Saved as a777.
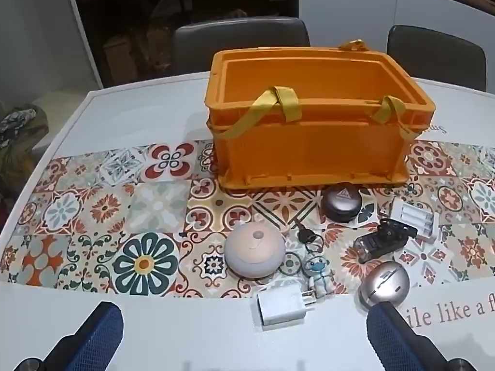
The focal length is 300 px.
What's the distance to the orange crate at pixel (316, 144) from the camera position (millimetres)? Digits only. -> 366
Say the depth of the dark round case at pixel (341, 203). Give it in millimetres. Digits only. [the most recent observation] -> 373
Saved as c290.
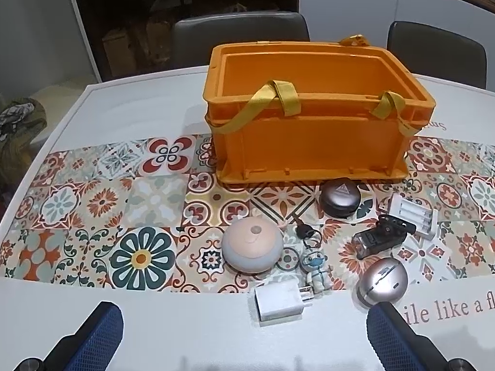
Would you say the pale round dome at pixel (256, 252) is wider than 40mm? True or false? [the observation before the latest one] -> true
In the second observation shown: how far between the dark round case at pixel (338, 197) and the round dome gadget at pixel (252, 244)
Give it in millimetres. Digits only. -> 133
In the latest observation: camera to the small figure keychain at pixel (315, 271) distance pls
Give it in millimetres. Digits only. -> 323
